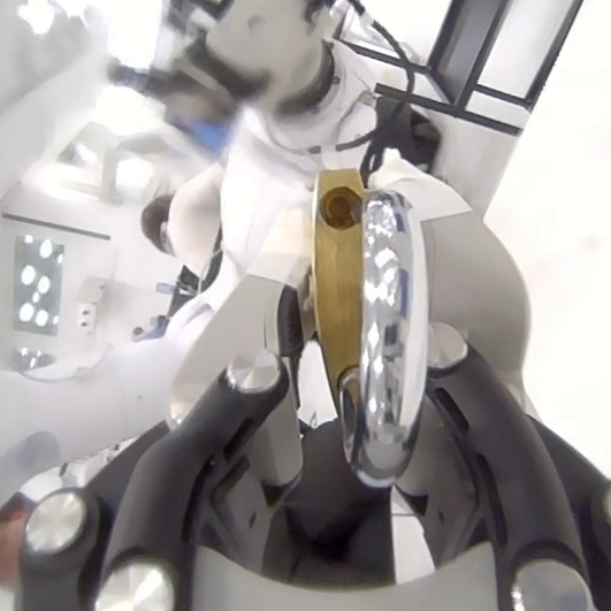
Input: I'd like the distance from the camera to the lock.
a: 5.1 centimeters
b: 10.2 centimeters
c: 2.6 centimeters
Output: b: 10.2 centimeters
Input: Find the depth of the chrome shackle.
a: 20.2 centimeters
b: 8.1 centimeters
c: 12.8 centimeters
Output: b: 8.1 centimeters
Input: real length of the chrome shackle?
a: 6.6 centimeters
b: 4.5 centimeters
c: 9.6 centimeters
d: 3.1 centimeters
Output: b: 4.5 centimeters
Input: How far is the chrome shackle at pixel x=388, y=322 from the lock at pixel x=334, y=274?
a: 4.5 centimeters
b: 2.4 centimeters
Output: b: 2.4 centimeters
